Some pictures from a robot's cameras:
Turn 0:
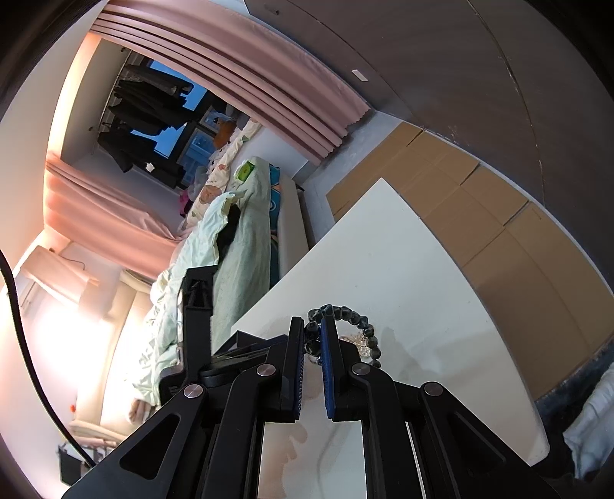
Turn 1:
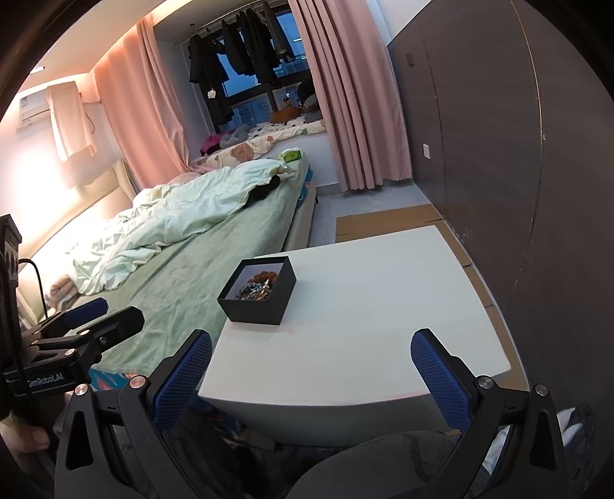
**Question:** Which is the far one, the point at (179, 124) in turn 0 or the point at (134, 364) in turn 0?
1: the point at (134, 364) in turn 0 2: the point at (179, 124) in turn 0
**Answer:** 2: the point at (179, 124) in turn 0

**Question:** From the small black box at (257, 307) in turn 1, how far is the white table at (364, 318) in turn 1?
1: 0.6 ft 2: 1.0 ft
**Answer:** 1: 0.6 ft

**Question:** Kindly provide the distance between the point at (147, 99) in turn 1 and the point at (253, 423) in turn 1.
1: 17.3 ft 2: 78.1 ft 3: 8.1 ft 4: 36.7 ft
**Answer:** 3: 8.1 ft

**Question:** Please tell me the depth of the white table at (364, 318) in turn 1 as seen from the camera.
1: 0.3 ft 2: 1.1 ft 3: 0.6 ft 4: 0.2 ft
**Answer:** 2: 1.1 ft

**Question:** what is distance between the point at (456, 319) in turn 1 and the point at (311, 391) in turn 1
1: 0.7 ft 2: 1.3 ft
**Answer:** 1: 0.7 ft

